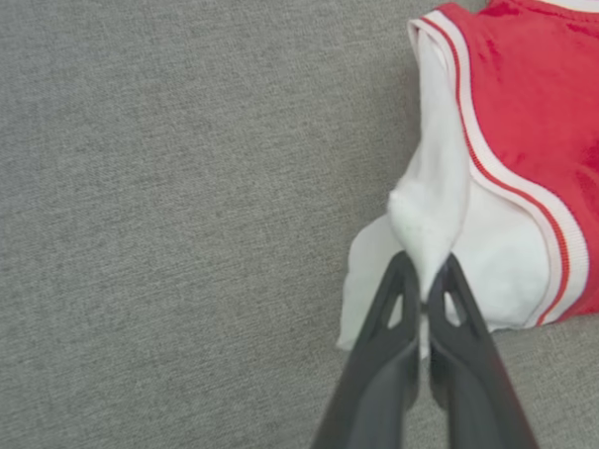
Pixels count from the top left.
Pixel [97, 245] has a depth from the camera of 0.20 m.
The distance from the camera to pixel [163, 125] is 0.21 m.
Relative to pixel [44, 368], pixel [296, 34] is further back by 0.04 m.
